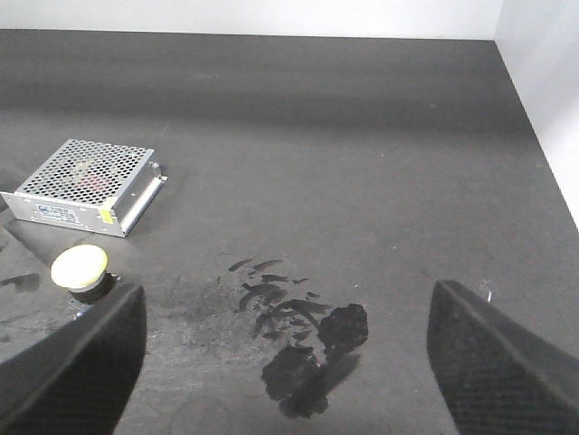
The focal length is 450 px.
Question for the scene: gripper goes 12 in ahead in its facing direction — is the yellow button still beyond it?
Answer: No
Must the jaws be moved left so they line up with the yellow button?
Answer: Yes
